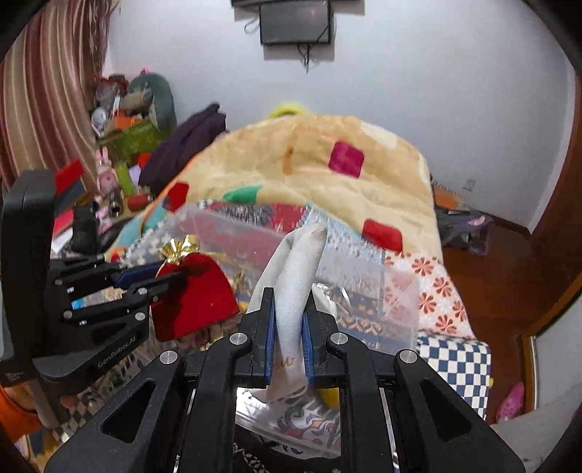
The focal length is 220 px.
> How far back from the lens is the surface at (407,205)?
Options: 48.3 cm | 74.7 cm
48.3 cm
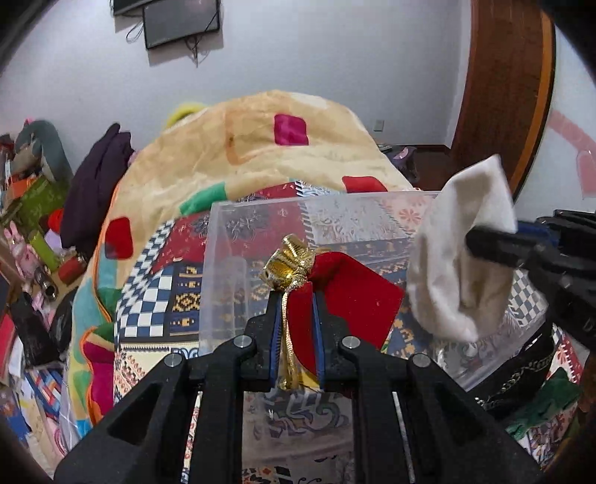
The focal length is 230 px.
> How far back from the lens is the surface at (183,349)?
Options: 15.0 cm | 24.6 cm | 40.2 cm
15.0 cm
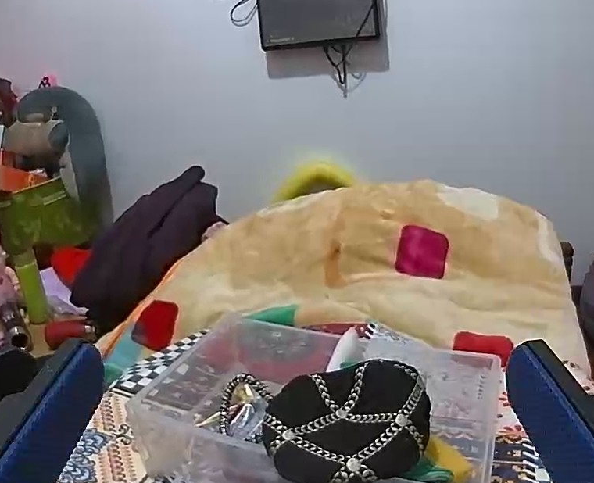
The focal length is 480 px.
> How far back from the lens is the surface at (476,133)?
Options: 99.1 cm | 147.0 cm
147.0 cm
